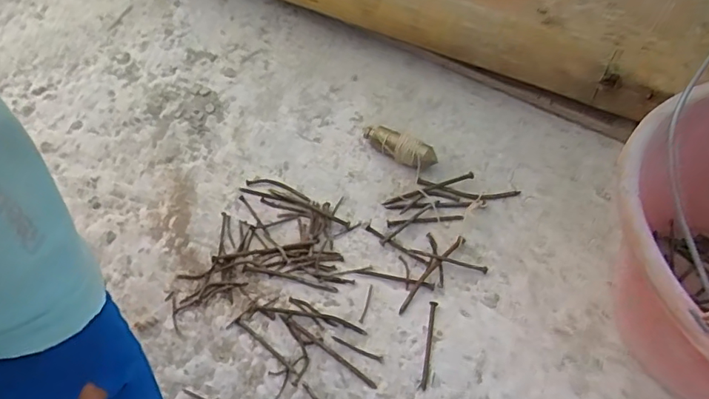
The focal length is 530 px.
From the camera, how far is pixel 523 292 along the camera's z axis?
1.554 ft

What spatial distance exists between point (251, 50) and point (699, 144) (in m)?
0.489

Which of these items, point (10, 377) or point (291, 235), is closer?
point (10, 377)

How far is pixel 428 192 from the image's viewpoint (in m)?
0.527

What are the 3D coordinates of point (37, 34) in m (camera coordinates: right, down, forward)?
(-0.409, -0.213, 0.682)

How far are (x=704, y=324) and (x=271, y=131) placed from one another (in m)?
0.432

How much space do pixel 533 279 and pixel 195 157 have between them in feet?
1.196

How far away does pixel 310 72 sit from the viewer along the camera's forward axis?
624mm

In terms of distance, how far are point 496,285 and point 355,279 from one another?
0.423ft

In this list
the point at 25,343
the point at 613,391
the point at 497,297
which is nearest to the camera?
the point at 25,343

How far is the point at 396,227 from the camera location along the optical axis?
1.688 ft

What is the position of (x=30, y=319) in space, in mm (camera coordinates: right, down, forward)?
(-152, 56, 248)

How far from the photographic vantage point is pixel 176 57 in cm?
64.1

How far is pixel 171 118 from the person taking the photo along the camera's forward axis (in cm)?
59.3

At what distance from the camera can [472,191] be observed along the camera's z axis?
523 millimetres

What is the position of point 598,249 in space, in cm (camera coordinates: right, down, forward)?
(22.6, 4.6, 48.8)

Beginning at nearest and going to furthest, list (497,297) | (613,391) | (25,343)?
(25,343) → (613,391) → (497,297)

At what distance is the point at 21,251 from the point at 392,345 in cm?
29.8

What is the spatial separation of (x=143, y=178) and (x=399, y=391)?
1.120 feet

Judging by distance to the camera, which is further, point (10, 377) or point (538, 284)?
point (538, 284)

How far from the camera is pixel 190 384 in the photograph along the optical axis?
444 mm

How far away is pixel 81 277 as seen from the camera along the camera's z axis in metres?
0.269

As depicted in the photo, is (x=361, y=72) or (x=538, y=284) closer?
(x=538, y=284)
